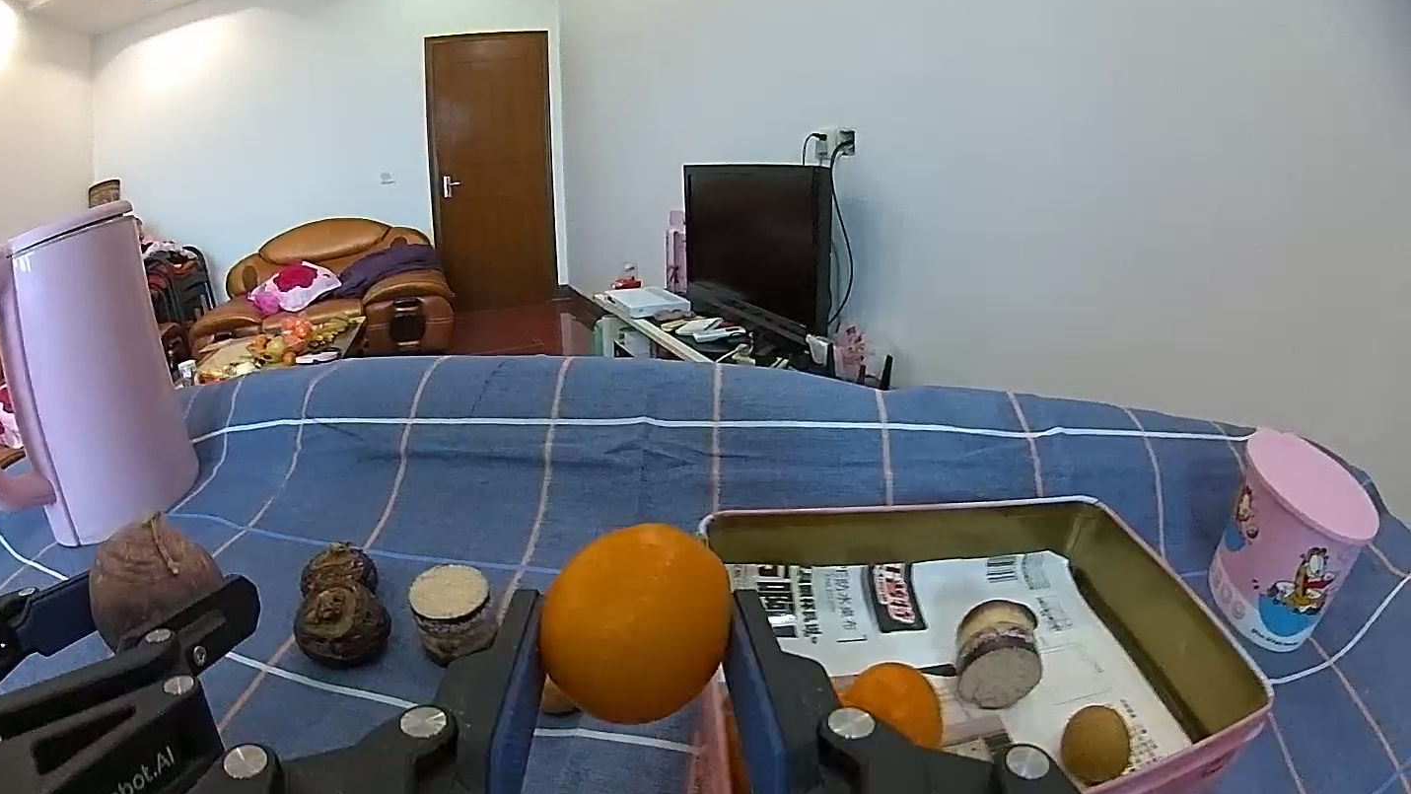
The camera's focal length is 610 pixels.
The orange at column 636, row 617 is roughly 0.033 metres across.
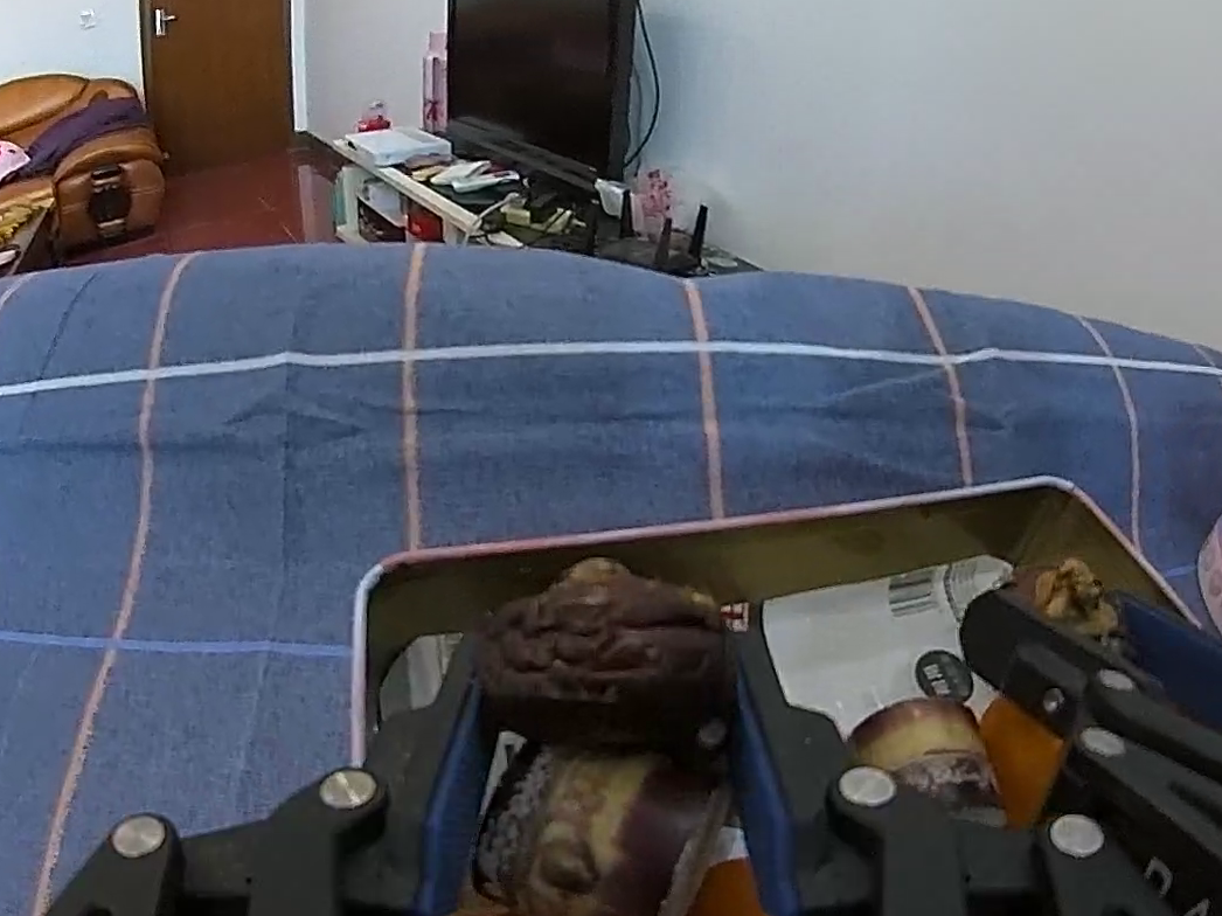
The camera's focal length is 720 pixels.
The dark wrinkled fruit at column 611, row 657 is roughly 0.038 metres across.
